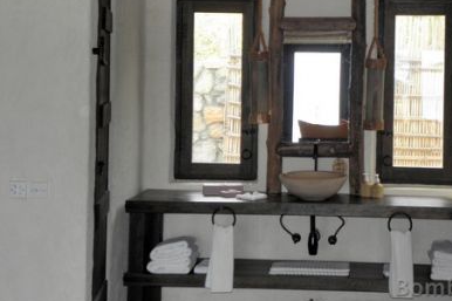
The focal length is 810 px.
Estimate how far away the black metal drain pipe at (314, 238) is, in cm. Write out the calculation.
Edges: (315, 216), (311, 256)
Real size ≈ 24.6 cm
Size in pixels = √((315 − 311)² + (256 − 216)²) = 40 px
Depth = focal length × real size / size in pixels = 810 × 24.6 / 40 = 498.1 cm
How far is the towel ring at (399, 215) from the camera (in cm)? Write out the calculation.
Edges: (387, 221), (412, 221)
Real size ≈ 14.7 cm
Size in pixels = 412 − 387 = 25 px
Depth = focal length × real size / size in pixels = 810 × 14.7 / 25 = 476.3 cm
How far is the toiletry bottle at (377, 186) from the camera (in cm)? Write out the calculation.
Edges: (377, 173), (377, 198)
Real size ≈ 15.3 cm
Size in pixels = 198 − 173 = 25 px
Depth = focal length × real size / size in pixels = 810 × 15.3 / 25 = 495.7 cm
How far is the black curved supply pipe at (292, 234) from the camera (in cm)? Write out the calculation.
Edges: (279, 216), (299, 242)
Real size ≈ 20.0 cm
Size in pixels = √((299 − 279)² + (242 − 216)²) = 33 px
Depth = focal length × real size / size in pixels = 810 × 20.0 / 33 = 490.9 cm
